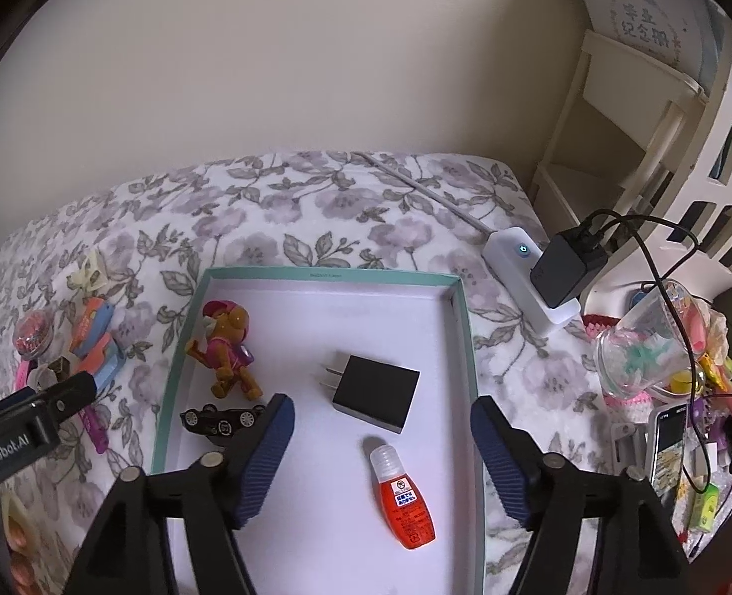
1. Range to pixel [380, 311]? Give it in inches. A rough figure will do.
10 inches.
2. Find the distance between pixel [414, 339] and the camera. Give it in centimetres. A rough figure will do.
25 centimetres.
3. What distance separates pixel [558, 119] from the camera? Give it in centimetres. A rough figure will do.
37 centimetres.
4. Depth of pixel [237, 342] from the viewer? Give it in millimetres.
220 millimetres.
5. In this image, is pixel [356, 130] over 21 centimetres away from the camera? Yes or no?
Yes.
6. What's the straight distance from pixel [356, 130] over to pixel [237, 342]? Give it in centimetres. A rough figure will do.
35 centimetres.
